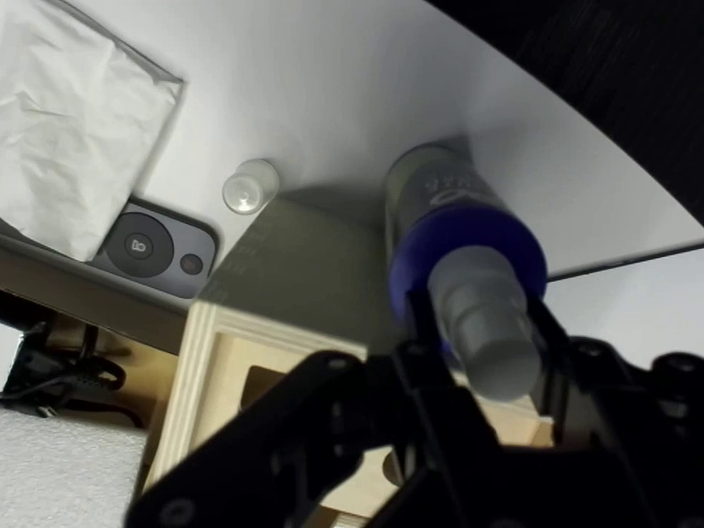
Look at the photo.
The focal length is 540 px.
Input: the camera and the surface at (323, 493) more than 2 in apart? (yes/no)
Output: Yes.
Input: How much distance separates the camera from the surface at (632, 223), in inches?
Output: 12 in.
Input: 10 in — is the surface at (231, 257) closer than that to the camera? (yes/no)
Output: Yes.
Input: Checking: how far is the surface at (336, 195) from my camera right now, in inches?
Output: 12 in.
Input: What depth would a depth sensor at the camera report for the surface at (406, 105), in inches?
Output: 11 in.
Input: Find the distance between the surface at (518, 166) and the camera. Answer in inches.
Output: 12 in.
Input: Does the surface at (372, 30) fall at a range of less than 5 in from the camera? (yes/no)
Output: No.
